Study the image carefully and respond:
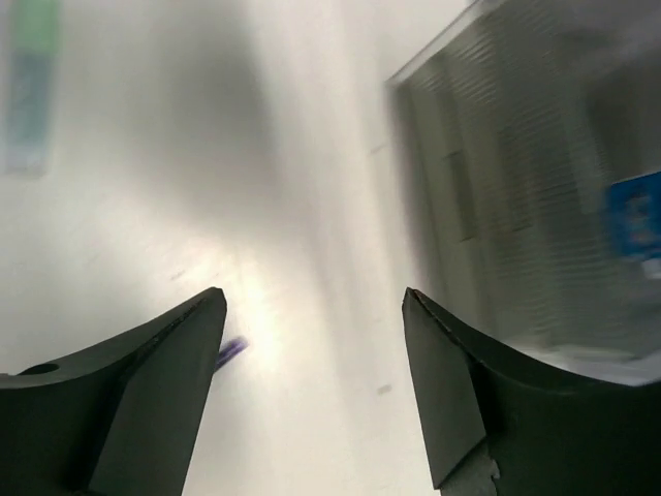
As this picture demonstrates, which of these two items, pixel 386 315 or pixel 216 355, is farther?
pixel 386 315

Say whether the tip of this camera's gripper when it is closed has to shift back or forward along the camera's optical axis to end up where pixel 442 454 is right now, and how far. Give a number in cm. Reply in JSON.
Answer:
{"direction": "back", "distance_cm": 4.9}

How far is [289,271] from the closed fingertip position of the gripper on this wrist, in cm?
16.1

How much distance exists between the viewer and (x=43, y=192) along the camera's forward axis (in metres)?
0.248

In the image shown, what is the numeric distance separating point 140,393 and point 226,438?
0.218 m

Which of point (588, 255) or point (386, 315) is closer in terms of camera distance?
point (588, 255)

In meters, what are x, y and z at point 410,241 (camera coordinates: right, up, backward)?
(0.070, 0.011, -0.357)

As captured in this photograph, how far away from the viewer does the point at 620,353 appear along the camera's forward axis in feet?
0.745

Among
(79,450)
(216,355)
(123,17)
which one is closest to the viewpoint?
(79,450)

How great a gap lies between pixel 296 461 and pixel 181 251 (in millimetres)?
173

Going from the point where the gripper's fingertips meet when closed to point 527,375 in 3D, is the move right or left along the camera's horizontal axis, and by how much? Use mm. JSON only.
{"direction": "right", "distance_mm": 43}

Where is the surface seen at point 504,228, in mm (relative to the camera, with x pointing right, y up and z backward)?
(125, 18, -290)

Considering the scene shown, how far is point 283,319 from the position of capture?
30.2cm

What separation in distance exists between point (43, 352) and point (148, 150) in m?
0.143

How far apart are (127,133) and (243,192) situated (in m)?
0.086

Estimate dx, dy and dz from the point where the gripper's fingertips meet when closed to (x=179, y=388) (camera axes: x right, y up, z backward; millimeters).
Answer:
(-34, -19, 44)

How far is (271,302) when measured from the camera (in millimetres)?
300

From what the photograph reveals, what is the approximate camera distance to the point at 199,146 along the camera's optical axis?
29.1 centimetres

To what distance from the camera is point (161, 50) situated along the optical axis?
0.287 meters

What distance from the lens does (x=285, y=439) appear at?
0.292 m

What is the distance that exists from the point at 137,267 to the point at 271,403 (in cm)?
13.3

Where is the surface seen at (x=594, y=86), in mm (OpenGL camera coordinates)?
(229, 146, -347)

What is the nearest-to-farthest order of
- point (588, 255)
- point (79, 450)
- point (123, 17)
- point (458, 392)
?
point (79, 450) → point (458, 392) → point (588, 255) → point (123, 17)

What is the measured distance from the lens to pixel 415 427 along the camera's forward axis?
0.339 metres

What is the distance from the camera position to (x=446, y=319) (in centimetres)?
11.3

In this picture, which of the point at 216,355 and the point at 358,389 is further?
the point at 358,389

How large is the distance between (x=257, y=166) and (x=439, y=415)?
0.245 meters
